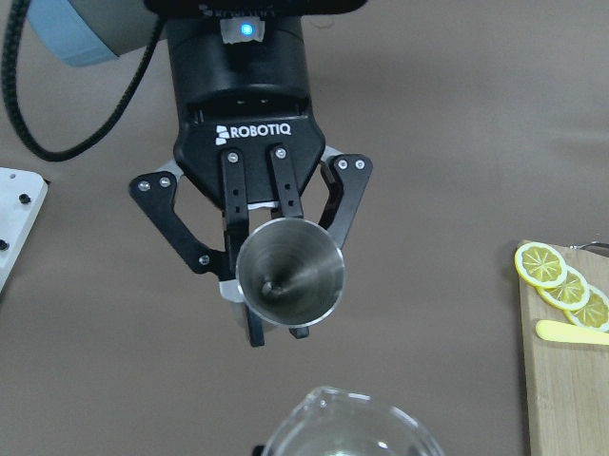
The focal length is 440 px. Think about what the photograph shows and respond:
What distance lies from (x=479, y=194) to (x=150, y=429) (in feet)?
1.536

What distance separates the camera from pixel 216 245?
1.683 feet

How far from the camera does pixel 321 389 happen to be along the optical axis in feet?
1.452

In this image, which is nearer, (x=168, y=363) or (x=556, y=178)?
(x=168, y=363)

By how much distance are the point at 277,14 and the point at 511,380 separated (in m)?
0.441

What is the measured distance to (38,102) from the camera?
1.950ft

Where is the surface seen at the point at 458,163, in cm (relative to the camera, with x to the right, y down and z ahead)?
(20.6, -8.5, 59.6)

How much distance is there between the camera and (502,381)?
0.462 meters

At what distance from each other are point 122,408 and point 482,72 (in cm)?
66.9

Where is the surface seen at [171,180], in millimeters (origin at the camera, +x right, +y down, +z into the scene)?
(-63, -22, 206)

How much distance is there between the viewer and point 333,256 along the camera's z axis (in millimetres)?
180

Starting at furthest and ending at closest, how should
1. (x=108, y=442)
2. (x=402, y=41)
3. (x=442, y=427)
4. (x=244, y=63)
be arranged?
(x=402, y=41), (x=442, y=427), (x=108, y=442), (x=244, y=63)

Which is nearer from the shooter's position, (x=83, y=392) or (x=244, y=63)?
(x=244, y=63)

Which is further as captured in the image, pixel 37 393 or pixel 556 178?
pixel 556 178

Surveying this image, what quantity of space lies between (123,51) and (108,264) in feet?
0.837

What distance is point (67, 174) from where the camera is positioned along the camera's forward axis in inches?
21.38

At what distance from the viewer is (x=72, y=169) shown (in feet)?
1.796

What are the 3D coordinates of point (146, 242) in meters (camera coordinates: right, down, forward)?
(-0.184, 0.019, 0.508)

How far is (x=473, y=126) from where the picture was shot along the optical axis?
63.0 centimetres

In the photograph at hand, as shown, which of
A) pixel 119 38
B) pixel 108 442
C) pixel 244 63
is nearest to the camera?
pixel 244 63

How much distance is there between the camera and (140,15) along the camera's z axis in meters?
0.298

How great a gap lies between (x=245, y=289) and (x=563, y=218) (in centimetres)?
52.9

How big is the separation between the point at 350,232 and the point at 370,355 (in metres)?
0.148
